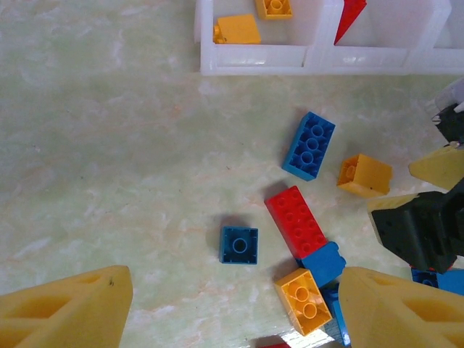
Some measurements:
Q1. Which is horizontally closer to the left edge of the image, the small blue square lego at (239, 241) or the small blue brick at (330, 291)?
A1. the small blue square lego

Q2. Suppose the photo fades out column by column, beginning on the left. Is the small blue brick at (330, 291) gone before the middle of the picture?
A2. no

